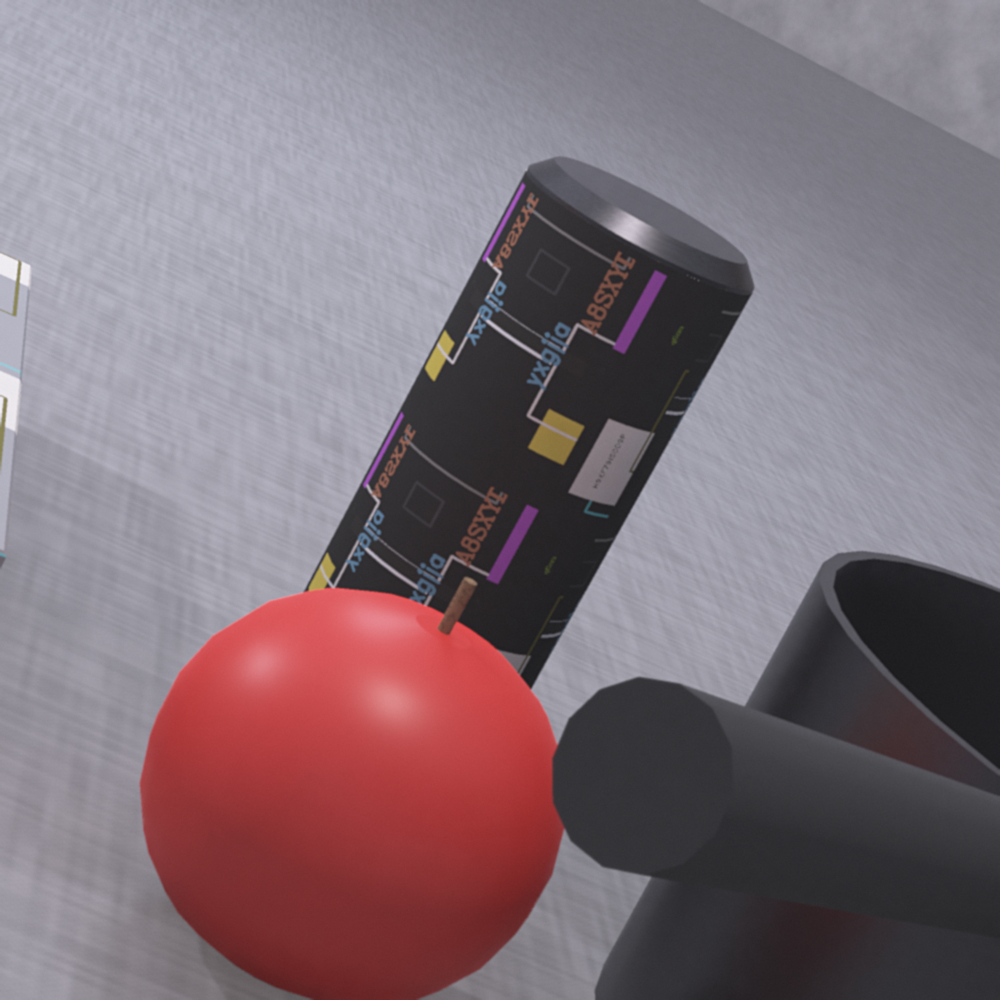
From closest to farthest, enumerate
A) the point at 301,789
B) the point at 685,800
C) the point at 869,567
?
the point at 685,800 < the point at 301,789 < the point at 869,567

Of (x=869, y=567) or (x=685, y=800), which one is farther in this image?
(x=869, y=567)

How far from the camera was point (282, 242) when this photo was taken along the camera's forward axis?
39.94 inches

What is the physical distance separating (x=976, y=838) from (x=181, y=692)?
0.145m

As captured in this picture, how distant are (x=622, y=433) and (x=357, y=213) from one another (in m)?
0.599

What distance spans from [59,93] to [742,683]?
1.378ft

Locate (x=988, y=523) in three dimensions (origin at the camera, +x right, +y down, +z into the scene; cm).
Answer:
(21.5, 1.0, 120.2)

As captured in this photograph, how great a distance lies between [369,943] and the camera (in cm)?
44.7

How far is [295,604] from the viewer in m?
0.467

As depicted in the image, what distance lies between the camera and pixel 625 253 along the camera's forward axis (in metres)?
0.537

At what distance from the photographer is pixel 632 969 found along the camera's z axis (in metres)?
0.521

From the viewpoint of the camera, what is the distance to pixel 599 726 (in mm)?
304

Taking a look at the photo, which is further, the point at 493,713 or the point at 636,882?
the point at 636,882

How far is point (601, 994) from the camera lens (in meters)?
0.534

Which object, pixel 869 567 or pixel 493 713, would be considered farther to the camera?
pixel 869 567

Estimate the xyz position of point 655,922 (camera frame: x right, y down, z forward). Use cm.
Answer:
(3.0, 8.0, 51.9)

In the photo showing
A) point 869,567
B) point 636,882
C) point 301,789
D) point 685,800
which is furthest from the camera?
point 636,882

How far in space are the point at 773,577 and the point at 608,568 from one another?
0.109 meters

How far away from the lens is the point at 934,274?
1.985 m

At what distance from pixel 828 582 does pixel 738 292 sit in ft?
0.222

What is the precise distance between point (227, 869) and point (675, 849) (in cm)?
16.4

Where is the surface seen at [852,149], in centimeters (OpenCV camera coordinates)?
(33.6, -33.5, 260.6)

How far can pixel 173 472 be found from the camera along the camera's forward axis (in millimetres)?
705
